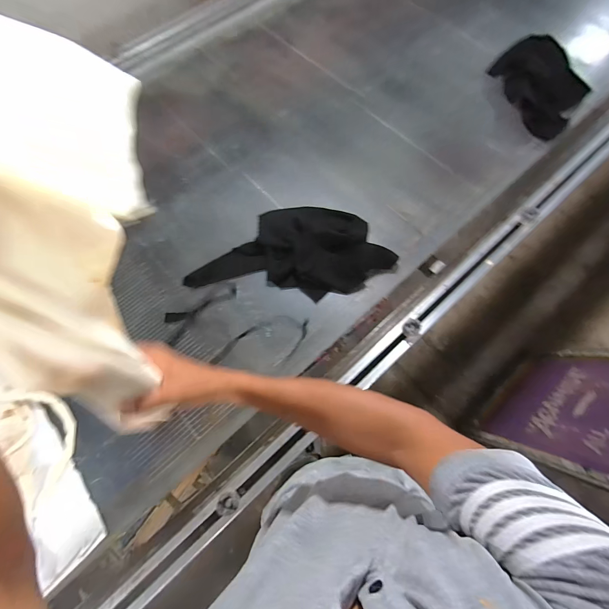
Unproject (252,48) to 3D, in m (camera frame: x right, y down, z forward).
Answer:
(-0.175, -0.853, 1.058)

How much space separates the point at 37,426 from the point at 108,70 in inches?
28.38

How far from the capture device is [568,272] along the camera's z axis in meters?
1.422

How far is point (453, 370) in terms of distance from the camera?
1460mm

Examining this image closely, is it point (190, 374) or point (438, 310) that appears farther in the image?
point (438, 310)

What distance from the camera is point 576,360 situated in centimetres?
116.1

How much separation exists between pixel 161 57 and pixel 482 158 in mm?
1067

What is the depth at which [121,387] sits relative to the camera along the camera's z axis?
1.204 ft

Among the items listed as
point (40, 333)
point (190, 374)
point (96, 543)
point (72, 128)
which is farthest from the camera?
point (96, 543)

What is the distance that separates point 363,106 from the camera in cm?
96.1

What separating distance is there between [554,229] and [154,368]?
5.769ft

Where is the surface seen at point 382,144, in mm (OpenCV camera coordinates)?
(222, -455, 906)

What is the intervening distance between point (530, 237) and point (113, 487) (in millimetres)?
1793

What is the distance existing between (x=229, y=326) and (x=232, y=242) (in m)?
0.258

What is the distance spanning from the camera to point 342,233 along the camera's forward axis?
0.779 metres

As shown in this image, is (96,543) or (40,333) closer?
(40,333)

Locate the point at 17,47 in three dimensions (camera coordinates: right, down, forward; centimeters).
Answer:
(-19.7, -17.6, 21.7)

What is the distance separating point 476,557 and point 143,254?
2.763ft

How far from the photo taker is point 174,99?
98.1 cm

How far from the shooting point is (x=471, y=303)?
149.8cm

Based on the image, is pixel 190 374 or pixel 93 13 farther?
pixel 93 13

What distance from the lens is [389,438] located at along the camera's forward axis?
0.342 m

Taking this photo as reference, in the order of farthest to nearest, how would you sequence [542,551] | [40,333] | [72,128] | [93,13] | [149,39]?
[93,13]
[149,39]
[40,333]
[72,128]
[542,551]
